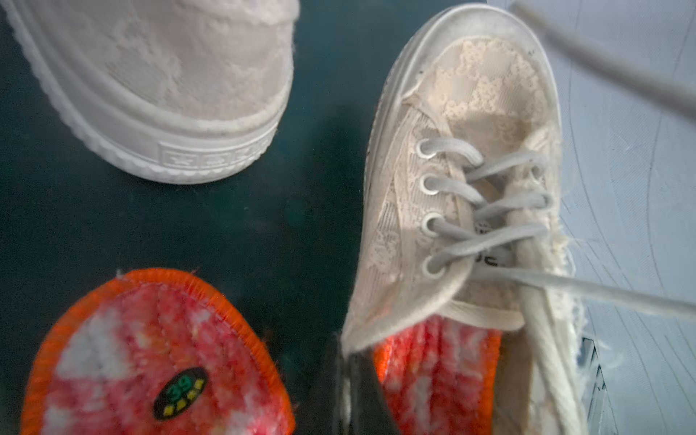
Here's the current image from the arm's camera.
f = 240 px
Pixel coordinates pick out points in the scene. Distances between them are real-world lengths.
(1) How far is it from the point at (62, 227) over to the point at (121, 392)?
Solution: 5.5 cm
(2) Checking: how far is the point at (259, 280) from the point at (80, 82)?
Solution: 8.6 cm
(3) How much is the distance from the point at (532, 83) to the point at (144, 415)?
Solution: 21.6 cm
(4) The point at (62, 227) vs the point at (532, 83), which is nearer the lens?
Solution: The point at (62, 227)
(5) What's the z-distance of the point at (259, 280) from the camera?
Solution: 11.6 cm
